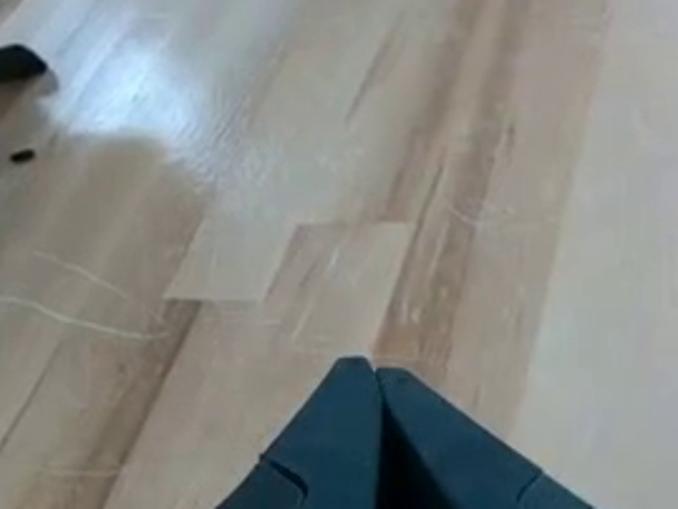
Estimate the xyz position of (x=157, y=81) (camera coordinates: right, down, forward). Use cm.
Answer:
(-8.7, -8.2, 38.7)

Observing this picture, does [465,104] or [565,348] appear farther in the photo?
[465,104]

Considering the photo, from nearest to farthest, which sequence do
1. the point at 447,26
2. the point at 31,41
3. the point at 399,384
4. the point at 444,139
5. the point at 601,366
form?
the point at 399,384, the point at 601,366, the point at 444,139, the point at 447,26, the point at 31,41

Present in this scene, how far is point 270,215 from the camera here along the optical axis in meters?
0.284

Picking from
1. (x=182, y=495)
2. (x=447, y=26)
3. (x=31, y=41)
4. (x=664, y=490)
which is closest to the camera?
(x=664, y=490)

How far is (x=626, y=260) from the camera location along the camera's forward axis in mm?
210

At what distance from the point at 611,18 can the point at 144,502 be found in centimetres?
21.1

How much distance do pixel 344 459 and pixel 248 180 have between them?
235mm

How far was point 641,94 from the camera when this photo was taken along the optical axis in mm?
246

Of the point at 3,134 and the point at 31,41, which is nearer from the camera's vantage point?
the point at 3,134

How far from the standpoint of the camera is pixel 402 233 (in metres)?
0.251

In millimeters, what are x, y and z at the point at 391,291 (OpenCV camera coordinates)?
(15, 11, 238)

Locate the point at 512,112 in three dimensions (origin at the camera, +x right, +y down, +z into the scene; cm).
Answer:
(5.5, -4.6, 26.5)

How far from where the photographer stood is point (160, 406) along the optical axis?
0.247 metres

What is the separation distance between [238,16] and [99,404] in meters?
0.214

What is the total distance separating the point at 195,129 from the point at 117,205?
4.6 cm

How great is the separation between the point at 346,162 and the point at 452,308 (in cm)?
8.1

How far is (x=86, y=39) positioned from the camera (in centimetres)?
46.2

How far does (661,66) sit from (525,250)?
76mm

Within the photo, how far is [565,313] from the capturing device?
8.19 inches

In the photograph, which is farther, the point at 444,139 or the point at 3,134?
the point at 3,134

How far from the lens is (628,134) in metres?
0.237

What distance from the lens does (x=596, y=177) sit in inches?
9.13
